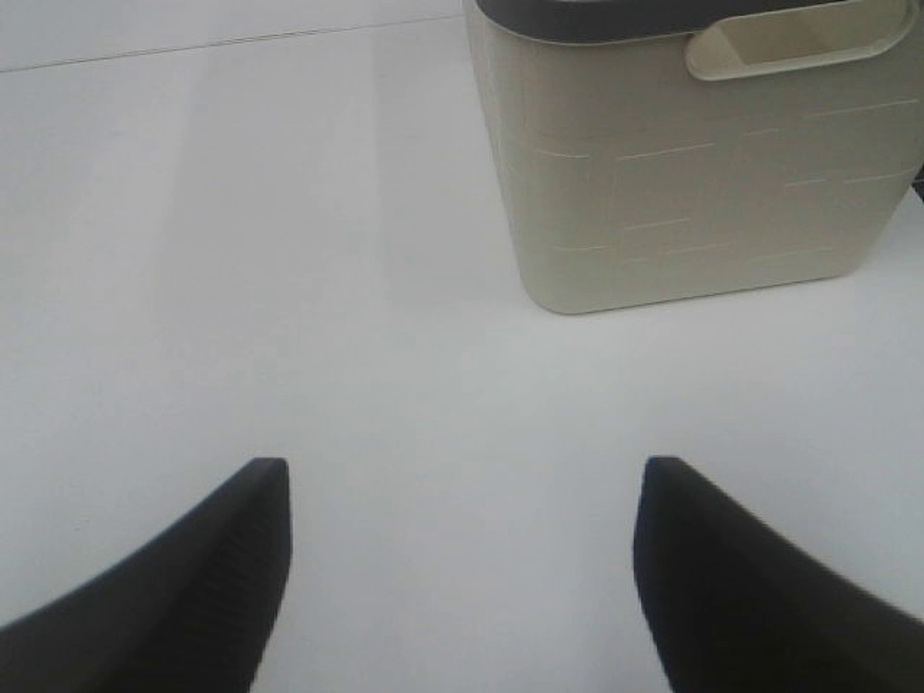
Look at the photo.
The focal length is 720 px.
Q1. Tell me the sideways distance I'd have to cover to line up with the beige basket @ (693, 160). (in inches)
A1. right: 4.5 in

Q2. how far forward must the claw go to be level with the beige basket @ (693, 160)
(in inches)
A2. ~9.5 in

Q3. I want to point straight at the beige basket @ (693, 160). In my camera view, up or down?
A3. up

